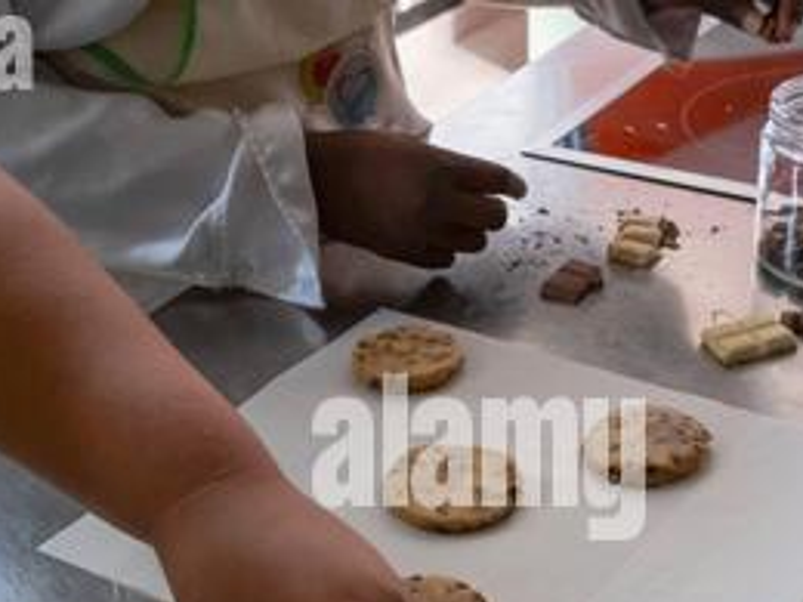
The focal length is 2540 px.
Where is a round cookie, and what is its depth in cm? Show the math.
Location: (452, 489)
Edges: (384, 492), (517, 486)
Apparent size = √((517 − 384)² + (492 − 486)²) = 133 px
True size ≈ 6.5 cm
Depth = focal length × true size / apparent size = 2540 × 6.5 / 133 = 124.1 cm
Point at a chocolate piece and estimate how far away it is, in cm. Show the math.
Location: (748, 344)
Edges: (702, 344), (795, 338)
Apparent size = √((795 − 702)² + (344 − 338)²) = 93 px
True size ≈ 4.9 cm
Depth = focal length × true size / apparent size = 2540 × 4.9 / 93 = 133.8 cm
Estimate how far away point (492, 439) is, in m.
1.29
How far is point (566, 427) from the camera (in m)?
1.29
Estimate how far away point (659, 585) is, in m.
1.18
